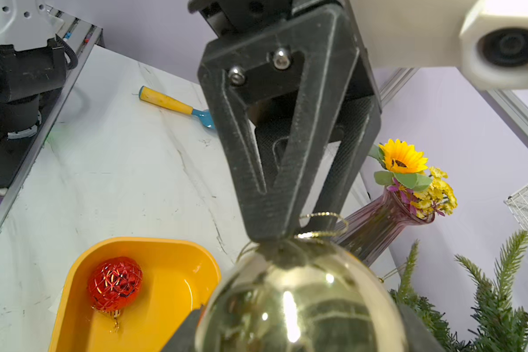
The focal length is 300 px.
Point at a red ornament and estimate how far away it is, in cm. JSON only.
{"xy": [114, 286], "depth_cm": 33.2}
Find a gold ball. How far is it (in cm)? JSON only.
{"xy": [299, 349], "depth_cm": 5.6}
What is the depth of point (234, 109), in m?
0.120
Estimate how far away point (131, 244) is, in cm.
35.6
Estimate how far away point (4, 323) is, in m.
0.303
